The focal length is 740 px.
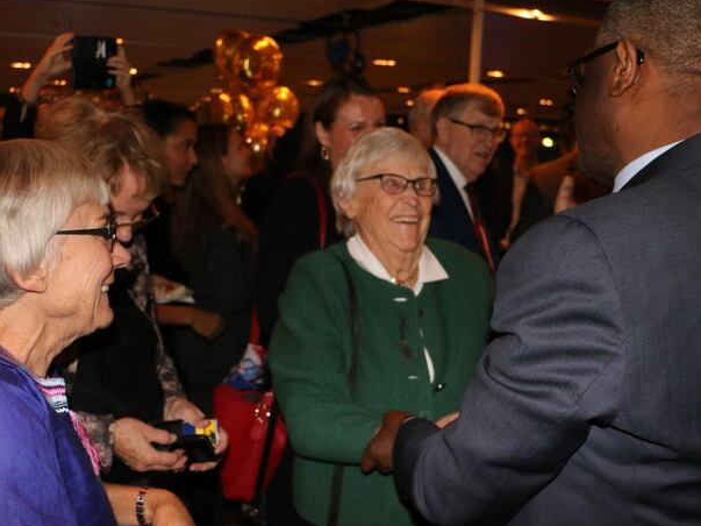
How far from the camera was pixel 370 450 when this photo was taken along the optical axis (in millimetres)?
1850

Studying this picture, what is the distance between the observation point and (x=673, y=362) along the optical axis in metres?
1.16

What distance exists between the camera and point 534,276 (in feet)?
3.99

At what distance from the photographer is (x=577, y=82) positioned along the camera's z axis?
1508 millimetres

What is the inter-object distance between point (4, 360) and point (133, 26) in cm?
772

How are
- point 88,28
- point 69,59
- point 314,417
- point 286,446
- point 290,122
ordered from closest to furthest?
point 314,417, point 286,446, point 69,59, point 290,122, point 88,28

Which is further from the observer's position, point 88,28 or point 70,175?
point 88,28

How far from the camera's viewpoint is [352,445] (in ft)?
6.29

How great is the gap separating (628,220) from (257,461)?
1.68m

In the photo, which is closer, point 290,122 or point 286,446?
point 286,446

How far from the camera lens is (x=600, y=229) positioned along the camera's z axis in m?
1.18

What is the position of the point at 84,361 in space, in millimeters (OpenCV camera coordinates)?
(-710, 262, 1983)

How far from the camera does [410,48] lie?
32.1 ft

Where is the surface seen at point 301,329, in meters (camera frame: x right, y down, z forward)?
(-0.14, 0.19, 2.07)

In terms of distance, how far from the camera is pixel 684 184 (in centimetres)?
124

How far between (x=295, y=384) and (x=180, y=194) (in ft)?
7.89

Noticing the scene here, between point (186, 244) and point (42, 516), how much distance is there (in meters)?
2.91

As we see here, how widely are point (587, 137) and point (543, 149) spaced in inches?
830

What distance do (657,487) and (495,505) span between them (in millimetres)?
270

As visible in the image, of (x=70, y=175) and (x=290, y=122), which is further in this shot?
(x=290, y=122)

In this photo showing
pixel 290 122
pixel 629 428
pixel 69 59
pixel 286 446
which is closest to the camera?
pixel 629 428

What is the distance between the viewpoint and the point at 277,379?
212cm

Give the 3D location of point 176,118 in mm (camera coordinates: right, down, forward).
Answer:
(-1020, -847, 4313)
